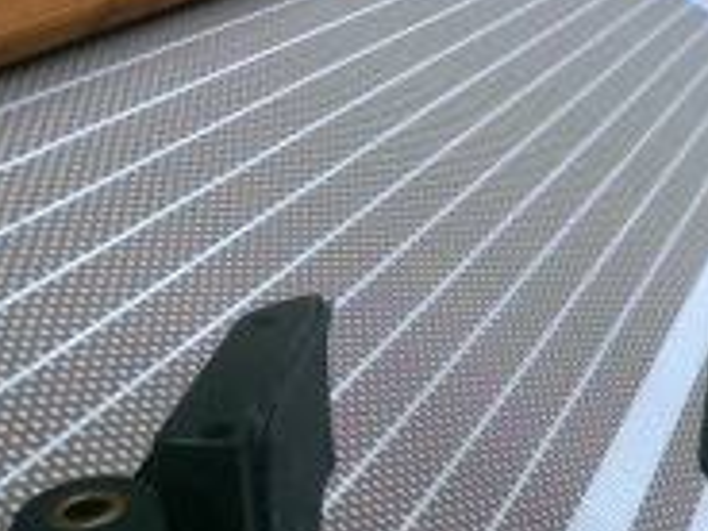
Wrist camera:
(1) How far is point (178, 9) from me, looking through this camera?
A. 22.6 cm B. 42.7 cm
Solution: A.
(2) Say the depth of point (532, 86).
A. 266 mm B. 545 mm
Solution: A.
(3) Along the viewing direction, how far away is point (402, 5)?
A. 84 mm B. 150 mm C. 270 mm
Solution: C.
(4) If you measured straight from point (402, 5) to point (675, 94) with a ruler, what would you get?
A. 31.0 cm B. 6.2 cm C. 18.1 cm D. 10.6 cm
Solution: D.
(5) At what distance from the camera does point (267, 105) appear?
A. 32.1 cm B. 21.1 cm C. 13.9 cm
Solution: B.
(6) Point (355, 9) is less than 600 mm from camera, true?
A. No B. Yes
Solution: B.
